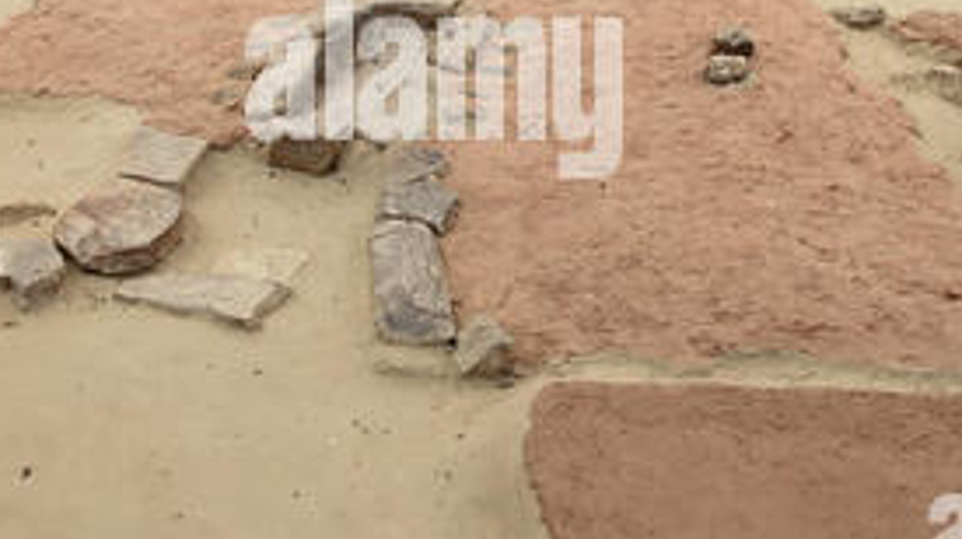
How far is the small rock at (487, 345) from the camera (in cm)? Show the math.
Endpoints: (484, 317), (484, 379)
True span: about 16.0 cm
Span in the image = 379 - 317 = 62 px
Focal length: about 1300 px
Depth = focal length * true span / span in the image = 1300 * 16.0 / 62 = 335.5 cm
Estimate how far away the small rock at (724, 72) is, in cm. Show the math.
Endpoints: (703, 70), (751, 72)
True span: about 16.4 cm
Span in the image = sqrt((751 - 703)^2 + (72 - 70)^2) = 48 px
Depth = focal length * true span / span in the image = 1300 * 16.4 / 48 = 444.2 cm
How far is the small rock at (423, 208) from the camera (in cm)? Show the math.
Endpoints: (383, 191), (457, 210)
True span: about 23.5 cm
Span in the image = sqrt((457 - 383)^2 + (210 - 191)^2) = 76 px
Depth = focal length * true span / span in the image = 1300 * 23.5 / 76 = 402.0 cm
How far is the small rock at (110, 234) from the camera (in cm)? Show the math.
Endpoints: (53, 227), (180, 227)
True span: about 38.4 cm
Span in the image = 180 - 53 = 127 px
Depth = focal length * true span / span in the image = 1300 * 38.4 / 127 = 393.1 cm
